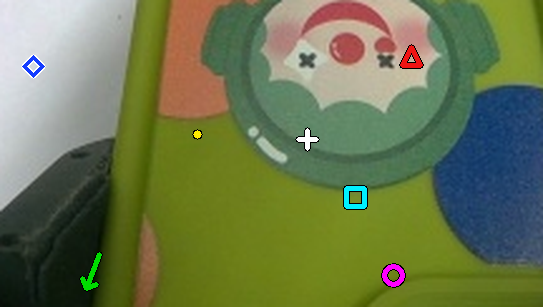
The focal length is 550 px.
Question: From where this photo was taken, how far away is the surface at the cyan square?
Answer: 2.9 in

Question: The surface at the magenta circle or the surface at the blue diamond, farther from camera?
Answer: the surface at the blue diamond

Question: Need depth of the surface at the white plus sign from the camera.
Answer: 3.1 in

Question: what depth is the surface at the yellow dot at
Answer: 3.2 in

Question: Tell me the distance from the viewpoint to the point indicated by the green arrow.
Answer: 2.8 in

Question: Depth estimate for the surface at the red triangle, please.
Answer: 3.2 in

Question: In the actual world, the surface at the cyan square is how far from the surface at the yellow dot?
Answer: 1.0 in

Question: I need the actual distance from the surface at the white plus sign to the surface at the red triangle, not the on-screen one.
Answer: 0.8 in

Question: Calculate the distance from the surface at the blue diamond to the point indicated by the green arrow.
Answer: 5.4 in

